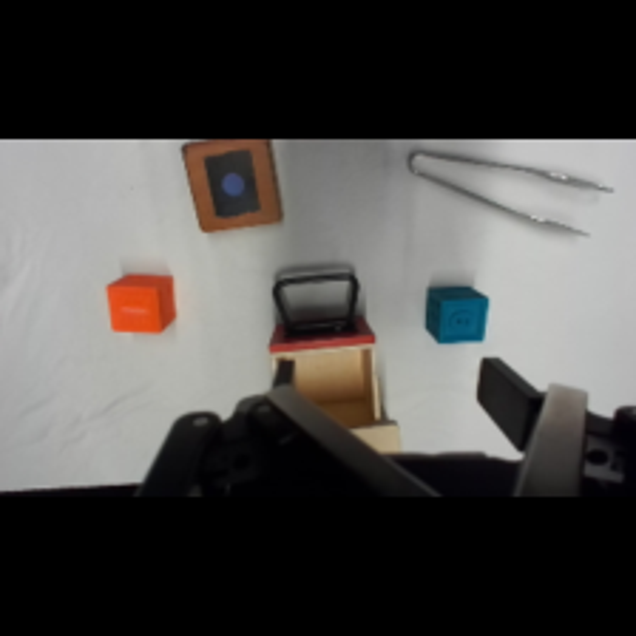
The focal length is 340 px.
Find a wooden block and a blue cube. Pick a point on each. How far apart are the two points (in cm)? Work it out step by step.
Wooden block: at (234, 185), depth ≈ 35.7 cm
Blue cube: at (458, 313), depth ≈ 39.7 cm
Offset in the image plane ≈ 28.2 cm
Depth offset = 39.7 − 35.7 = 4.0 cm
Straight-line distance = √(offset in the image plane² + depth offset²) = √(28.2² + 4.0²) = 28.5 cm
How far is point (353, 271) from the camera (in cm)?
42.8
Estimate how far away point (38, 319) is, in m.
0.43
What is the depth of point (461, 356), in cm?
47.3
